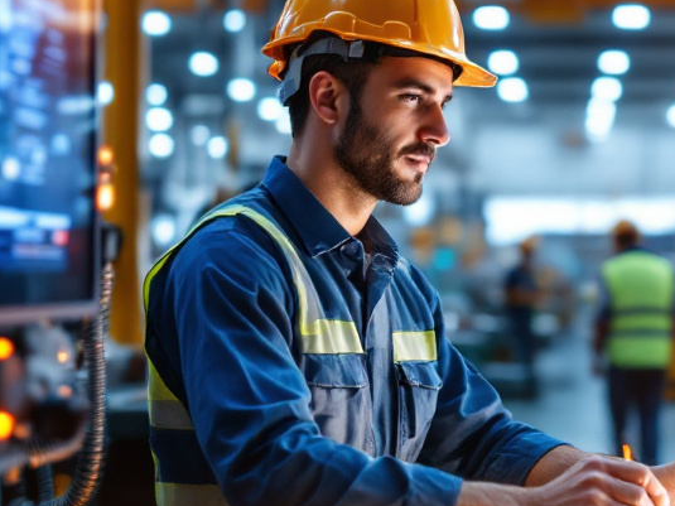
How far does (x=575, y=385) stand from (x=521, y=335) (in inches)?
69.9

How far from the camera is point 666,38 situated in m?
14.0

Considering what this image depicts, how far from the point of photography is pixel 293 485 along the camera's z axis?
1415 mm

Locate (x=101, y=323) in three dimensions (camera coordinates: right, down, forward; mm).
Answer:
(-394, 120, 1885)

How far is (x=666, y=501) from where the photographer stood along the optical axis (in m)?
1.47

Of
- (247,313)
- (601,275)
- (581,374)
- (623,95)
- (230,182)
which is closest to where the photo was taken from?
(247,313)

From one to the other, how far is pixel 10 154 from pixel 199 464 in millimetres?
635

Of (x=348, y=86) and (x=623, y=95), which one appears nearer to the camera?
(x=348, y=86)

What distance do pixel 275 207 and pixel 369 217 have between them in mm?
184

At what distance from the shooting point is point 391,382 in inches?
76.3

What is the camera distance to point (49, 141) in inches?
54.9

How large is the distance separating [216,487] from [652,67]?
16.9m

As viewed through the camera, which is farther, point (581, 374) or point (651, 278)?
point (581, 374)

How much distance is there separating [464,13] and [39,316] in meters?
10.1

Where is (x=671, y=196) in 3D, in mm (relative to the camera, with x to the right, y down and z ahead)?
(7763, -1320, 23324)

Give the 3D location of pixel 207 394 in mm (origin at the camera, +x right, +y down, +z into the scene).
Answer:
(-177, 198, 1525)

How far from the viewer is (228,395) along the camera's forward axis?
1.51m

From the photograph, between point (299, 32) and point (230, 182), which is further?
point (230, 182)

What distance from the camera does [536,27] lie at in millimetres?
13935

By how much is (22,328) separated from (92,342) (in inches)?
18.3

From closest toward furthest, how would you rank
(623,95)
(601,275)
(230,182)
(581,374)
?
(230,182) → (601,275) → (581,374) → (623,95)

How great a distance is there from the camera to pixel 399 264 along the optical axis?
209 centimetres

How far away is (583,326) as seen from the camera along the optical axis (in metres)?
20.2
